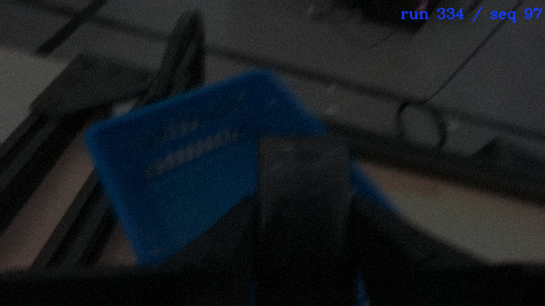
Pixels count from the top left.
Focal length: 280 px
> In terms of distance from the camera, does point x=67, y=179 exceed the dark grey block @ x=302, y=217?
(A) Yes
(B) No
A
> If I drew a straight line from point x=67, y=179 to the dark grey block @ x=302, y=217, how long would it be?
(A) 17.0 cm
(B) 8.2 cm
A
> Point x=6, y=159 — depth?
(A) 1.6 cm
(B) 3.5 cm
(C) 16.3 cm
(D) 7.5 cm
C
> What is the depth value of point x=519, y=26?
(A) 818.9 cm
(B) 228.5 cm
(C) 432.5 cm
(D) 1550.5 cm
B
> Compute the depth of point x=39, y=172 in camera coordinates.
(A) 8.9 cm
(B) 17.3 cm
B
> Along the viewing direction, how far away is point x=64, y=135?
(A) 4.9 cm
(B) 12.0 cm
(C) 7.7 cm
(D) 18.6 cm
D
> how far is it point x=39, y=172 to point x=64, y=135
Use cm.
2.9 cm.
